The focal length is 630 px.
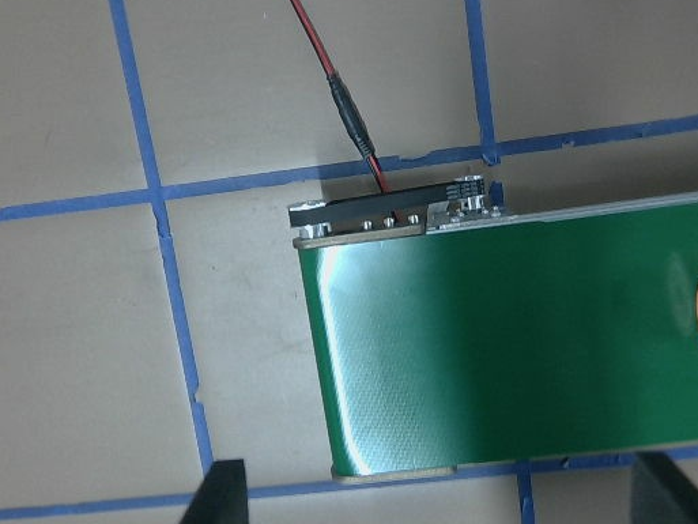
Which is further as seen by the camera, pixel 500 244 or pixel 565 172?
pixel 565 172

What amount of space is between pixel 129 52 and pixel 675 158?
1.257 feet

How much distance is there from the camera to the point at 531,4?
16.03 inches

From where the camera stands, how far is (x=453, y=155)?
434mm

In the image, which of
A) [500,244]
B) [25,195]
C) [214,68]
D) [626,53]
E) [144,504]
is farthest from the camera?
[144,504]

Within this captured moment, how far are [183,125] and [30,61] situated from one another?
0.380ft

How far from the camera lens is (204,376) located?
489 millimetres

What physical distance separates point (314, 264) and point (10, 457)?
323mm

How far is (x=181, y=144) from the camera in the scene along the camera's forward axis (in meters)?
0.45

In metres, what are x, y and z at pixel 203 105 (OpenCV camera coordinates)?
(-0.102, -0.110, 0.446)

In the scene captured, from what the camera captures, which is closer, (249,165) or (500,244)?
(500,244)

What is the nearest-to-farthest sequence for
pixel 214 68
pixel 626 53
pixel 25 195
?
pixel 626 53, pixel 214 68, pixel 25 195

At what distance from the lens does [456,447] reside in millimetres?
401

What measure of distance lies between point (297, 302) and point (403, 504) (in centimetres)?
17.9

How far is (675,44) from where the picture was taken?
40.2 cm

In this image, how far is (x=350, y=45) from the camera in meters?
0.43

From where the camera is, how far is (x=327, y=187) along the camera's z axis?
0.45 meters

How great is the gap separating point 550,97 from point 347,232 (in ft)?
0.55

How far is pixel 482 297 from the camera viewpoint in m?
0.38

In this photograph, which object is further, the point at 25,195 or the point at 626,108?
the point at 25,195

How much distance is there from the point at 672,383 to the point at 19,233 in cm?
46.4

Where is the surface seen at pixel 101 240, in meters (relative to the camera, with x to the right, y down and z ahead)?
(-0.182, -0.016, 0.475)

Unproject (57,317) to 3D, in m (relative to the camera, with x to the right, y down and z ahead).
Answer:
(-0.220, 0.042, 0.492)
